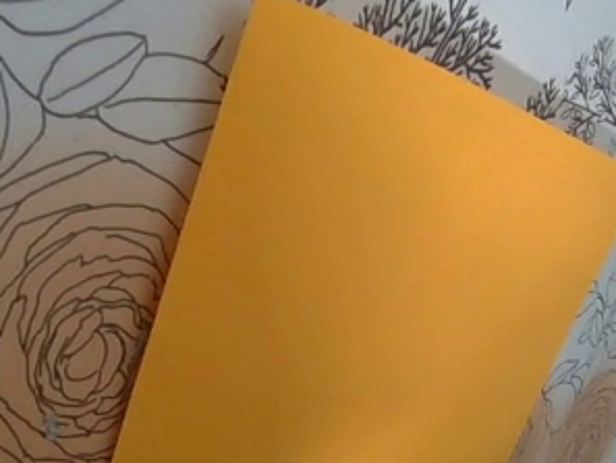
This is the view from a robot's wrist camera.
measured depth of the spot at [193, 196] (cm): 7.9
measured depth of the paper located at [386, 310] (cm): 10.5
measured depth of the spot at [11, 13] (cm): 6.1
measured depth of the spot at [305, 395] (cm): 9.8
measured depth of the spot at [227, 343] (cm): 8.7
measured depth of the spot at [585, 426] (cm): 18.6
